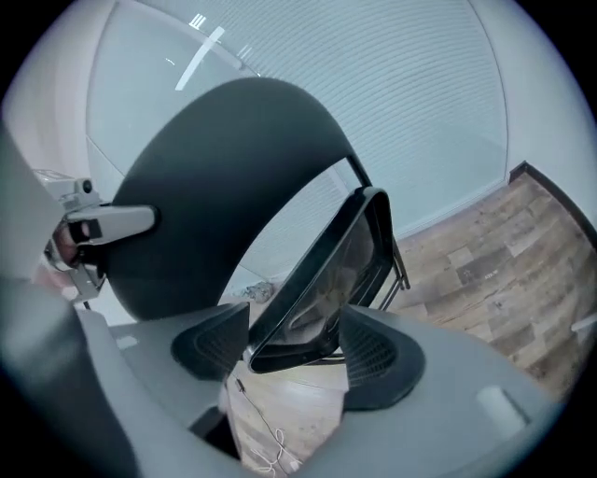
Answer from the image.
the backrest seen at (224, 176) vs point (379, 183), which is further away point (379, 183)
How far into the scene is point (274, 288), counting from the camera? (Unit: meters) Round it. 1.35
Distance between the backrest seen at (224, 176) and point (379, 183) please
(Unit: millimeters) 705
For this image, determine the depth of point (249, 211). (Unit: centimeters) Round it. 18
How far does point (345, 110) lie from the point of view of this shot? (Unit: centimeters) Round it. 42
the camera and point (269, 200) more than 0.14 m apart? Yes
